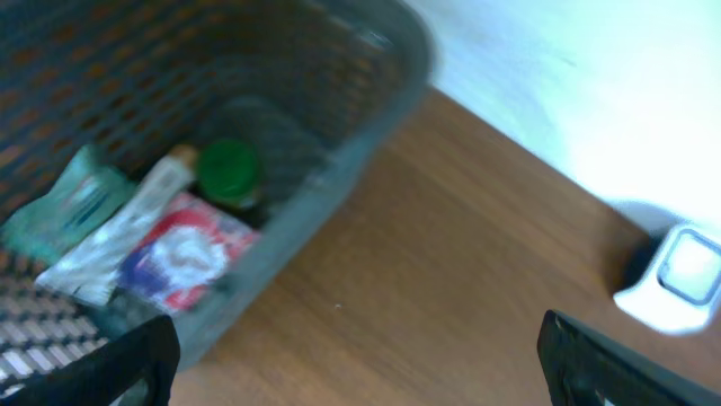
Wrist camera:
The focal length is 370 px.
The scanner at column 682, row 276 or the basket at column 339, row 169: which one is farther away from the camera? -> The scanner.
At what distance from the camera does the green-capped bottle at column 228, row 169 appear? -> 42.2 centimetres.
Hey, how wide's the green-capped bottle at column 228, row 169? -> 7.1 centimetres.
